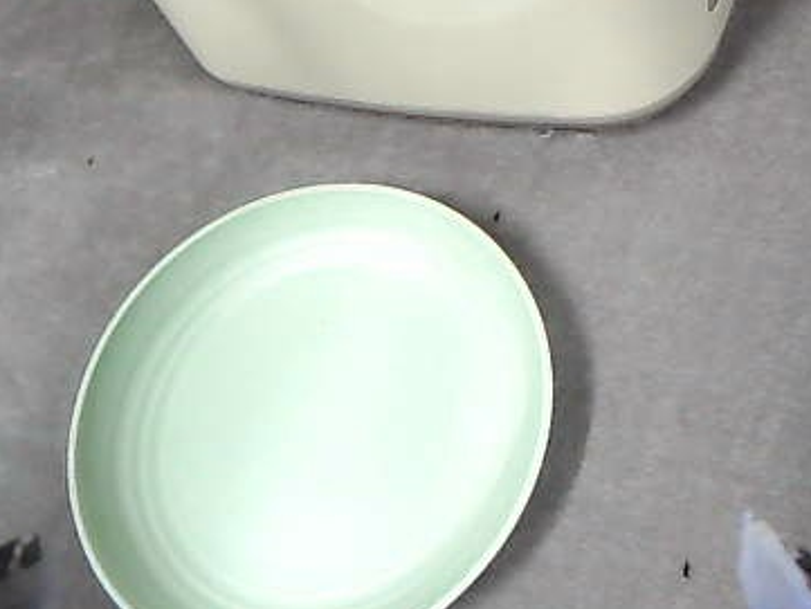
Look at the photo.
Centering the tool tip on the pale mint-green plate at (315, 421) calls for a sideways translation of 1.4 in left.
The along-axis distance from the fingertips to the pale mint-green plate works out to 10.2 in.
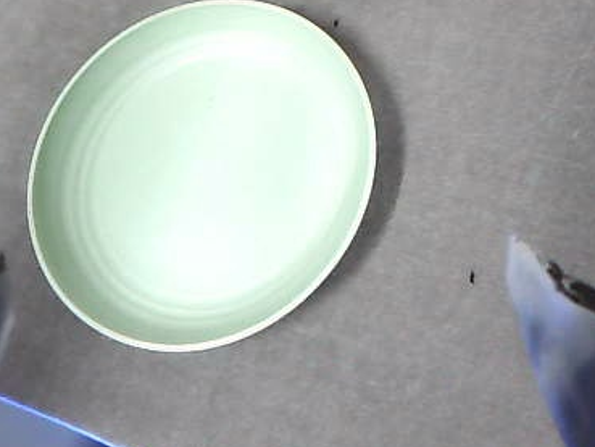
Centering the tool tip on the plate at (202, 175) calls for a sideways translation of 1.4 in left.
The along-axis distance from the fingertips to the plate works out to 10.2 in.
